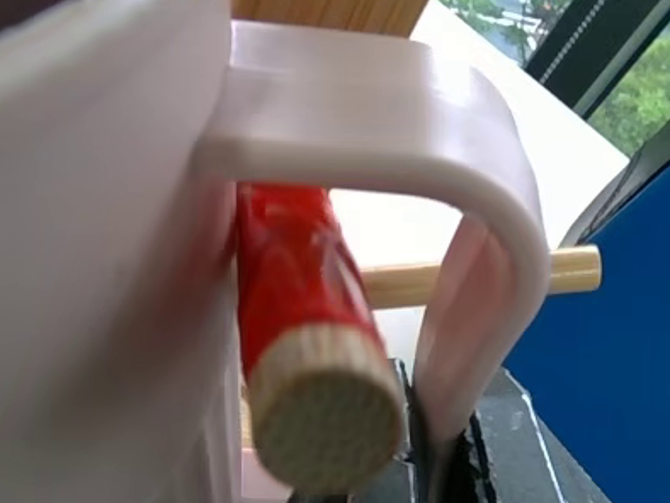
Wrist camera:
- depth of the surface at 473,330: 7 cm
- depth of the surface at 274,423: 5 cm
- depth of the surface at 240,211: 7 cm
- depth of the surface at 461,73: 7 cm
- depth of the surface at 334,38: 7 cm
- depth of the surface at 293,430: 6 cm
